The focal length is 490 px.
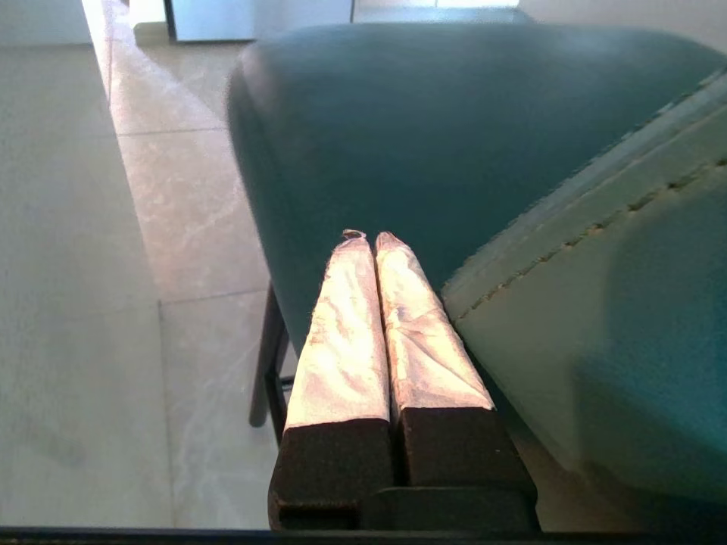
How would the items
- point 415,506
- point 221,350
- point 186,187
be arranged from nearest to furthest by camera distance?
point 415,506 → point 221,350 → point 186,187

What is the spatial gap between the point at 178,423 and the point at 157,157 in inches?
28.95

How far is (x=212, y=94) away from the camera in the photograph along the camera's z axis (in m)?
1.462

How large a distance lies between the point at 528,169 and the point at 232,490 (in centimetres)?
65.8

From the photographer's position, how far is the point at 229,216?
1.114 metres

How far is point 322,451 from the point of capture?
75mm

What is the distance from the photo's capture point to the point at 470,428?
0.263 feet

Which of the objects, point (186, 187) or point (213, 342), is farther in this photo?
point (186, 187)

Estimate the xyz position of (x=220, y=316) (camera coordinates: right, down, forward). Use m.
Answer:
(-0.273, 0.084, 0.923)

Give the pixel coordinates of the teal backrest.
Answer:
(640,319)

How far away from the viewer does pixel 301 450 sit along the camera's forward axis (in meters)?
0.075

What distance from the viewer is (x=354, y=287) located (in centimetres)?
11.2

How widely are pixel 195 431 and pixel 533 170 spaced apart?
0.692 m

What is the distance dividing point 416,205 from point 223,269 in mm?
844

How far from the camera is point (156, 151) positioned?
1.234 meters

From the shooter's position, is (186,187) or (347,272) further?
(186,187)

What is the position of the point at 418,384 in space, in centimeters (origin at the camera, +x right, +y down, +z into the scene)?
(1.0, 2.0, 8.8)

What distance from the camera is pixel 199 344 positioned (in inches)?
34.37
